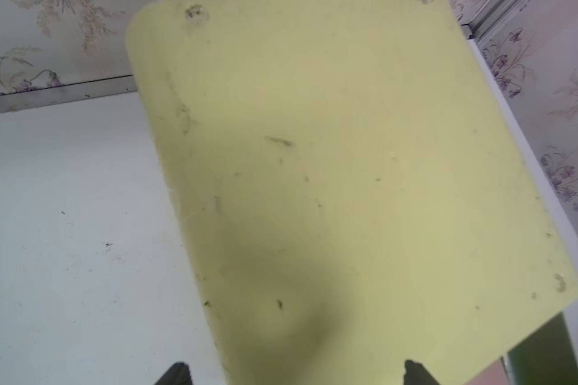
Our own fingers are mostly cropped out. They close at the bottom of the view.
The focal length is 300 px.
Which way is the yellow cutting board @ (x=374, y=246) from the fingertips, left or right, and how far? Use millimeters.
30mm right
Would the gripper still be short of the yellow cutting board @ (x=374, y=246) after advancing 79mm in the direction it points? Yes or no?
no
